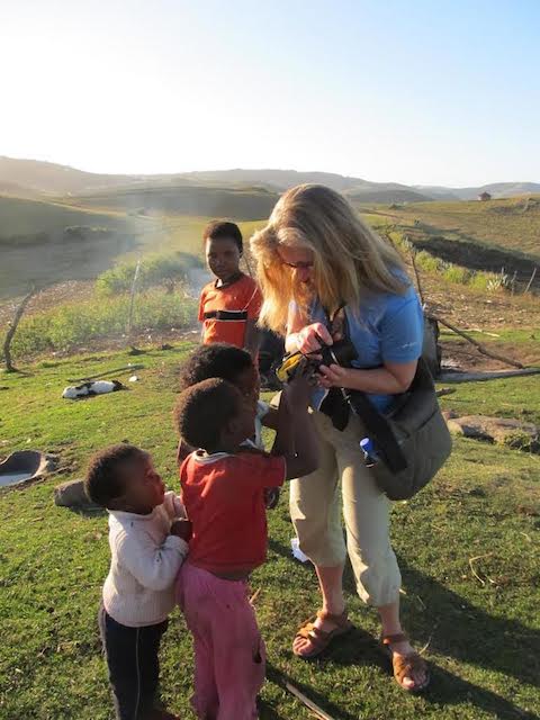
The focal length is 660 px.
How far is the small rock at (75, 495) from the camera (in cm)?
471.1
